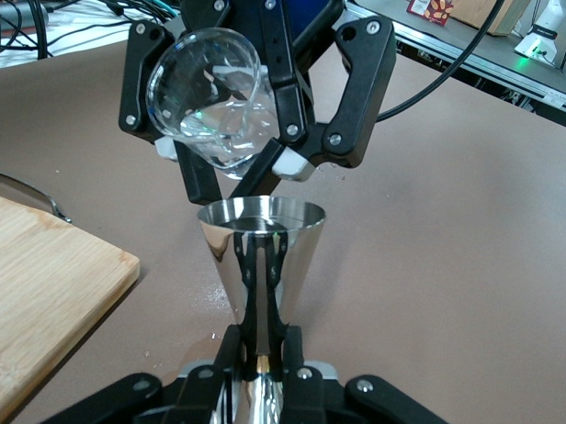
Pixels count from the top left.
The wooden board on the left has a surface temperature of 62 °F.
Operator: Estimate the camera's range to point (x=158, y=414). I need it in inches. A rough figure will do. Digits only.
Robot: 4
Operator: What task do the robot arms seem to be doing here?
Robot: They seem to be pouring from a clear glass into a metal jigger.
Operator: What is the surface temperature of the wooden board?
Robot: The wooden board's surface temperature is 62 °F.
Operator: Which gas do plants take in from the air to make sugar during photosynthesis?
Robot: Plants take in carbon dioxide.
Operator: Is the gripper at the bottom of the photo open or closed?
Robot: It is closed around the narrow part of a shiny metal object.
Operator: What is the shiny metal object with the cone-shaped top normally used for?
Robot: It looks like a jigger, which is normally used to measure liquids for mixed drinks.
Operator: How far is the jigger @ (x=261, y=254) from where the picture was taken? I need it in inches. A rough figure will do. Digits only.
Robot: 5
